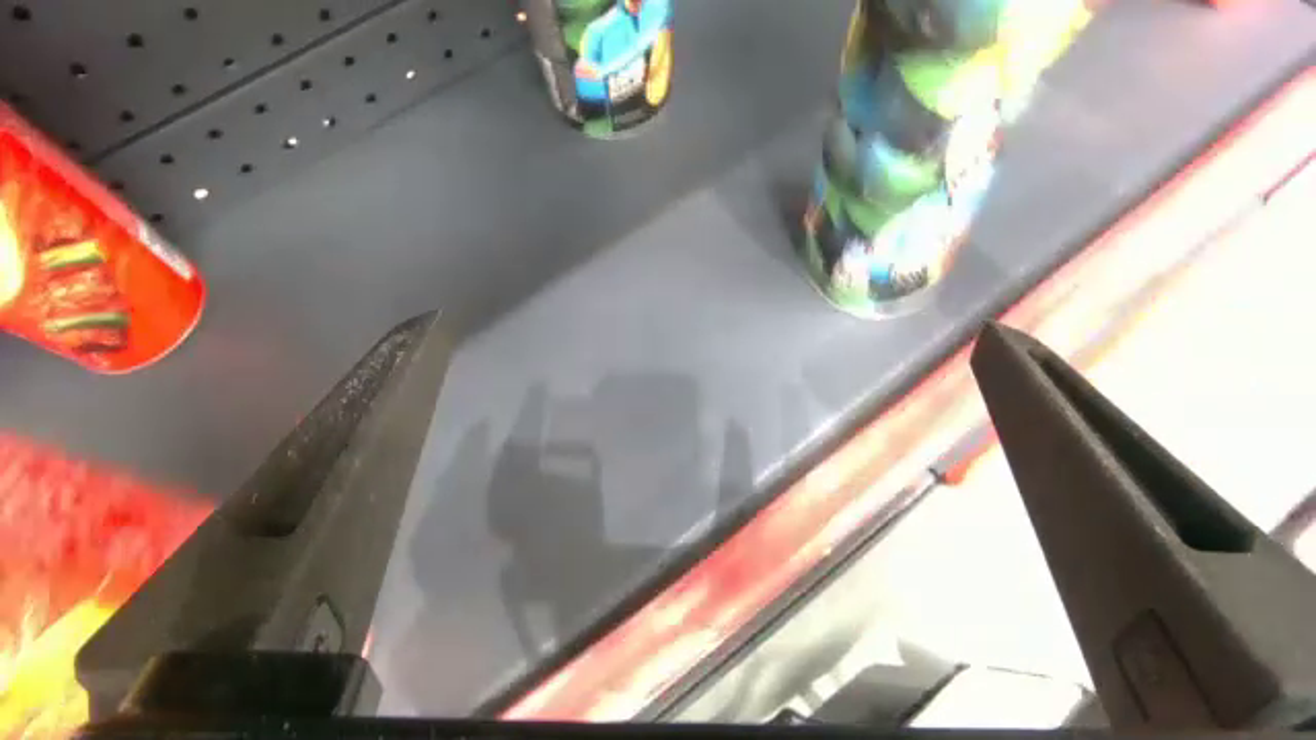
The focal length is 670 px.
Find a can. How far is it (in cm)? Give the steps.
Pixel: (601, 38)
Edges: (541, 68), (671, 68)
Size in the image = 671 - 541 = 130 px
Physical size ≈ 6.5 cm
Distance = focal length · physical size / size in the image = 670 · 6.5 / 130 = 33.5 cm
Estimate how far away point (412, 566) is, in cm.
26.5
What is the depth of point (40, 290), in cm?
26.1
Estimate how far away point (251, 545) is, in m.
0.076
